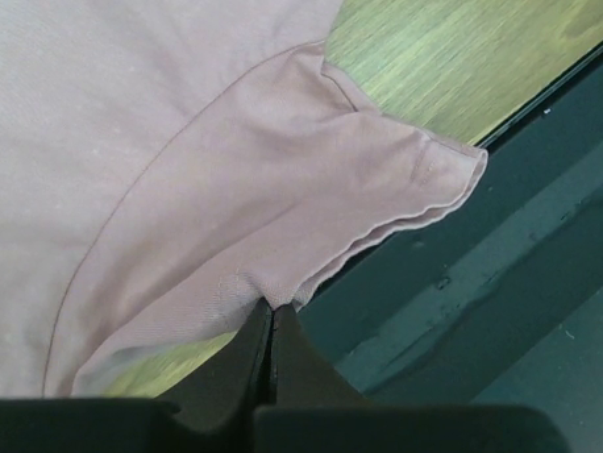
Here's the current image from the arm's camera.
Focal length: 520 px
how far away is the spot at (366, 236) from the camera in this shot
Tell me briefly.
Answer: 207 mm, roughly.
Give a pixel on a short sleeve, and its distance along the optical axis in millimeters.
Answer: (306, 187), 239 mm
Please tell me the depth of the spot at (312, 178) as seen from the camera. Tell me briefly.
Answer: Estimated at 239 mm.
